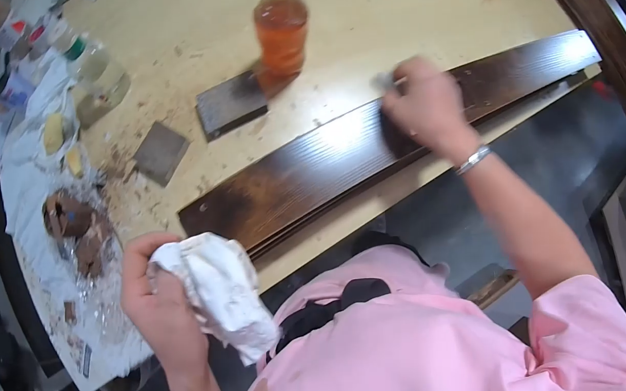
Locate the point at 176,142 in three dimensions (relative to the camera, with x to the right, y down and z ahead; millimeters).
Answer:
(-205, -82, 436)

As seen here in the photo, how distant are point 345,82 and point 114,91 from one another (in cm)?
39.5

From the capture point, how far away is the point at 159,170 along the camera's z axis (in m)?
0.433

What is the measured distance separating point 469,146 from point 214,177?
1.144 ft

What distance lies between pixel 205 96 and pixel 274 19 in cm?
16.8

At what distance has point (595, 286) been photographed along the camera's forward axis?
191mm

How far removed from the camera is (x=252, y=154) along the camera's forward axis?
46.5 centimetres

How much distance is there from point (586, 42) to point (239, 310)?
836mm

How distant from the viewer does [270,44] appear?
0.382 meters

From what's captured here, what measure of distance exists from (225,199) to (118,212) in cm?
22.3

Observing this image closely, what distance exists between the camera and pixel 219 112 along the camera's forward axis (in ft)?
1.454

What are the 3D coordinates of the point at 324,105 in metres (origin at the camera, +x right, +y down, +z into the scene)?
(0.015, -0.142, 0.482)

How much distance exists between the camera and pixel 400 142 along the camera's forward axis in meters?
0.396

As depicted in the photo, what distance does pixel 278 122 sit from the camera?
474 mm

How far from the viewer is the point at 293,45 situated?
1.287 ft

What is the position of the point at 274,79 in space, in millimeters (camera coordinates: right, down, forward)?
(-65, -180, 471)

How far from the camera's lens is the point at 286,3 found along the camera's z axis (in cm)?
32.8
